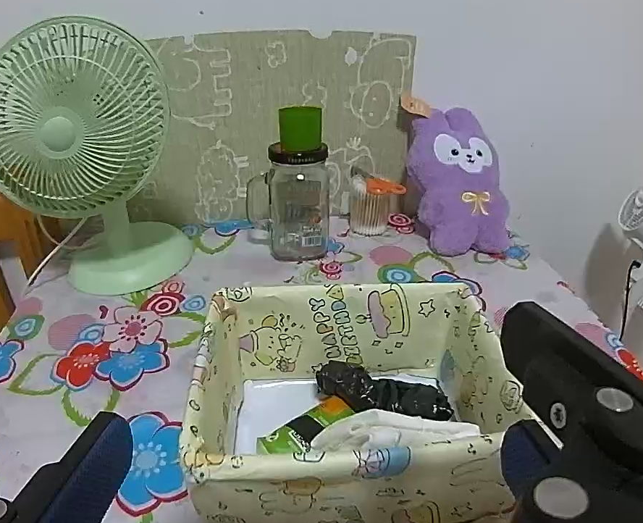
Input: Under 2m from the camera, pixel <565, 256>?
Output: Yes
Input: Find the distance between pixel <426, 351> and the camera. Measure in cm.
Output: Roughly 35.5cm from the viewpoint.
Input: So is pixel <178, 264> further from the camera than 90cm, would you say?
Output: No
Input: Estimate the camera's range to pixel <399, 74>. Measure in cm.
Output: The depth is 61.5cm.
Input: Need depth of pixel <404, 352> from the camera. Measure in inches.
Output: Close to 13.9in.
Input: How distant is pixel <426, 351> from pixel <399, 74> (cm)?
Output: Around 43.8cm, point to point.
